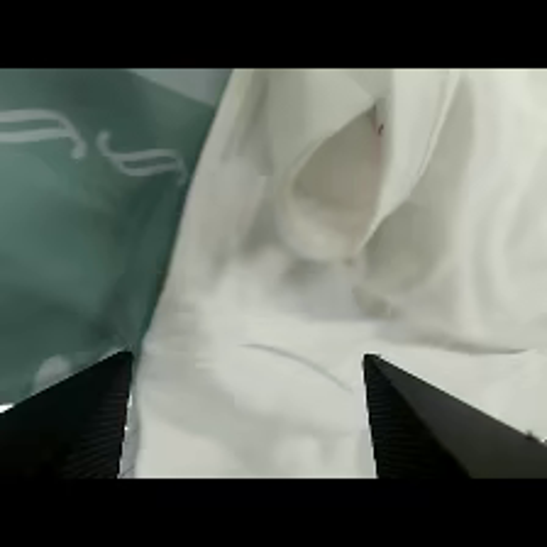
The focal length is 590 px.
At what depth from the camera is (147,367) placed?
196mm

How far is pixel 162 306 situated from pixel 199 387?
0.043 metres

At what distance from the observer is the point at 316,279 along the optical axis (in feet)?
0.809

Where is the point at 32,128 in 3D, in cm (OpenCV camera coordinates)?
(-5.3, -3.7, 14.1)

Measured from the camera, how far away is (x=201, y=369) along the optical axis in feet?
0.707

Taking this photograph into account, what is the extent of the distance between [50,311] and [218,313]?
66mm

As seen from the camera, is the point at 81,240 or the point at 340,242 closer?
the point at 81,240

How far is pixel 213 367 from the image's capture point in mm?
220

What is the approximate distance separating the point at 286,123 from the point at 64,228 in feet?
0.282

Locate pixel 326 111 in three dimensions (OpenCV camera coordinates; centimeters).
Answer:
(2.6, -6.2, 21.2)

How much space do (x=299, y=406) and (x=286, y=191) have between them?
0.111m

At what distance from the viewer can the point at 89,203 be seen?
0.520ft

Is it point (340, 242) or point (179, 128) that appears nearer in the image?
point (179, 128)

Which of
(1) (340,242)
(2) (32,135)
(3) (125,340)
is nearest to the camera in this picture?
(2) (32,135)

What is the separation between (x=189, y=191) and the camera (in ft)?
0.595

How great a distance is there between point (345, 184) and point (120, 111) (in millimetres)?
108

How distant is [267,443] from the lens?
0.267 m

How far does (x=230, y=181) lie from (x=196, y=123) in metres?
0.025

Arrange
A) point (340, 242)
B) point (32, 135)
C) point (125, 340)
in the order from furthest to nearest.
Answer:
point (340, 242)
point (125, 340)
point (32, 135)

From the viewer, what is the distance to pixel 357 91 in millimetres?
220

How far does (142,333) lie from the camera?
189 mm

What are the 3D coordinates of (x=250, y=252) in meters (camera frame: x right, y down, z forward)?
(-0.002, -0.011, 0.211)
